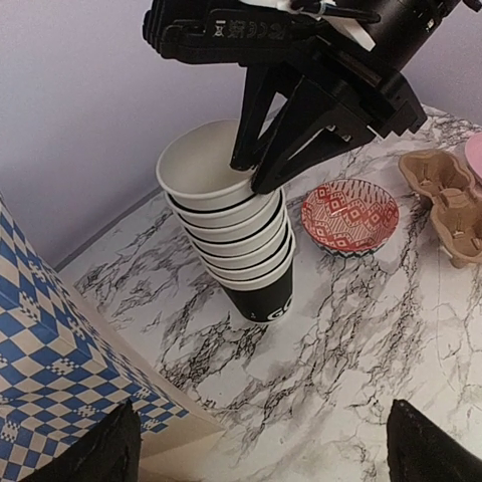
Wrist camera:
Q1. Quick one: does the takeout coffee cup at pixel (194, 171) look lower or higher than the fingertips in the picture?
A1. Higher.

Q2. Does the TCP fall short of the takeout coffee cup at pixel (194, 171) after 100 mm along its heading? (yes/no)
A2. Yes.

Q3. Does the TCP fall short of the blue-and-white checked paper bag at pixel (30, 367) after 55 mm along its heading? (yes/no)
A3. No.

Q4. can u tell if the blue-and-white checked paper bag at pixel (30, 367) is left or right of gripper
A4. left

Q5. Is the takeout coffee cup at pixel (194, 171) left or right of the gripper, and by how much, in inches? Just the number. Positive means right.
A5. -2.1

